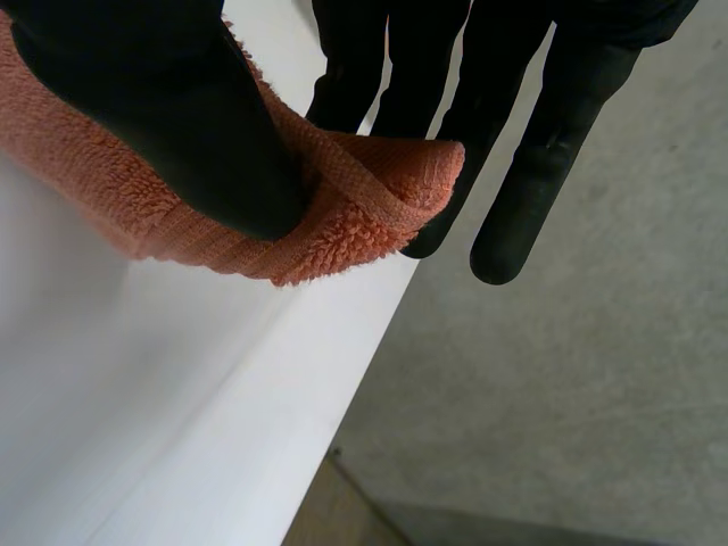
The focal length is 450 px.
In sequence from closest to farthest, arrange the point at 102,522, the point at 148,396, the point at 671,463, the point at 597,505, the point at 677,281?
the point at 102,522
the point at 148,396
the point at 677,281
the point at 671,463
the point at 597,505

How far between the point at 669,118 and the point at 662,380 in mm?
480

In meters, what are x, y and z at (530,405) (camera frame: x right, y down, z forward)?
(0.376, 0.300, 0.983)

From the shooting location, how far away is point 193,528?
1.034 ft

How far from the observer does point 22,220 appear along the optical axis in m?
0.30

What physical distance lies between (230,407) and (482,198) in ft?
1.88

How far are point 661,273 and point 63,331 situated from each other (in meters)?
0.82

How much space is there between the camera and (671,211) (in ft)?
2.22

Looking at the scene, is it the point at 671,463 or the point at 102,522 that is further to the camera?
the point at 671,463

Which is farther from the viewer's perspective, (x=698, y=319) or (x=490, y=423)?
(x=490, y=423)

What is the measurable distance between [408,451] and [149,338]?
107.3 centimetres

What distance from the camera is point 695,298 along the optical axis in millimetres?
727

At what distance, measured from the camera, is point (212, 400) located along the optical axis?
0.36 m

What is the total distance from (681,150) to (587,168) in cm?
12.2

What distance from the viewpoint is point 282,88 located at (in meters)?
0.60

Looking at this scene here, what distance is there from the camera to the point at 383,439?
4.184 ft

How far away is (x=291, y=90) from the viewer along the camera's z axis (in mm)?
615

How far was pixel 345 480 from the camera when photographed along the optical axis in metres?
1.61

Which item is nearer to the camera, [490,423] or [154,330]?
[154,330]

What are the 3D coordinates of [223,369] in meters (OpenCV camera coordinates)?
(-0.115, 0.084, 0.378)

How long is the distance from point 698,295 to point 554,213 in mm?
265

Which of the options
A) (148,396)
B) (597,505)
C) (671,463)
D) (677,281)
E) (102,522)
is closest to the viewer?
(102,522)

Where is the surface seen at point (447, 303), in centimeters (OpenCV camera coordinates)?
(18.1, 7.0, 92.7)
